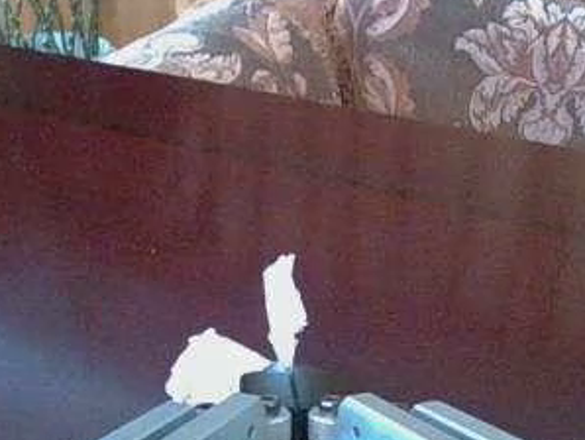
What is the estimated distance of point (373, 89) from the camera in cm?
133.6

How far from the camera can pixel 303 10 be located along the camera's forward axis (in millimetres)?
1353

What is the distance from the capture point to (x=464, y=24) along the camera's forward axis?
1253 mm

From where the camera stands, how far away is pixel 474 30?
4.099 ft

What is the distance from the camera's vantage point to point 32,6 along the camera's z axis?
1933 millimetres

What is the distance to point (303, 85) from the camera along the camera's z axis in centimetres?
125.2

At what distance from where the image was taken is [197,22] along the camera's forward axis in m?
1.23

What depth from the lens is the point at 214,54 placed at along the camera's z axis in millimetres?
1148

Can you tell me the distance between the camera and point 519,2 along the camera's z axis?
124.6 centimetres
